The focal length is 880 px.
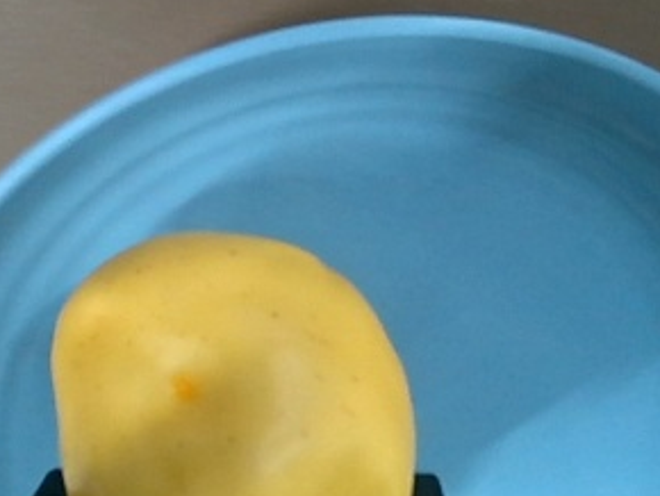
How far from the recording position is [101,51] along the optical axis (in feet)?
0.538

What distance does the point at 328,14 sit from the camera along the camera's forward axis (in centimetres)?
16.6

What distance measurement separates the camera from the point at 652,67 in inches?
6.92

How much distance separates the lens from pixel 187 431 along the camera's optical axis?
0.134m

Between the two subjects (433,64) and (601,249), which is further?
(601,249)

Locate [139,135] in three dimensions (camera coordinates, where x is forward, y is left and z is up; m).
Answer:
(0.160, 0.035, 0.021)

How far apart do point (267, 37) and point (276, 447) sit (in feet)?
0.227

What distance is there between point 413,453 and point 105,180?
74mm

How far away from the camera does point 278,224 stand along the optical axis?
0.571 ft

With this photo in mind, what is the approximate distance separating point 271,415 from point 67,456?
0.034 m

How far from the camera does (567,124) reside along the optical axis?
16.8cm

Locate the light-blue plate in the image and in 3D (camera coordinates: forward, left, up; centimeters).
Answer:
(597, 308), at (18.5, -5.5, -1.2)

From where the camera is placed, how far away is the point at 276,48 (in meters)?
0.152

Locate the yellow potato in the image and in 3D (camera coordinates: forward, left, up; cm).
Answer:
(235, 444), at (13.4, 1.4, -2.9)

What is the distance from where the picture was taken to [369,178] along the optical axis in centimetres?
17.2

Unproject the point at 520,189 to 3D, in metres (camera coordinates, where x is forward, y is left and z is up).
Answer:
(0.175, -0.037, 0.012)

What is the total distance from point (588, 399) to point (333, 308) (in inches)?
3.01

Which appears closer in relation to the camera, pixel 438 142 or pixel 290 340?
pixel 290 340

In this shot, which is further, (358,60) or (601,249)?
(601,249)
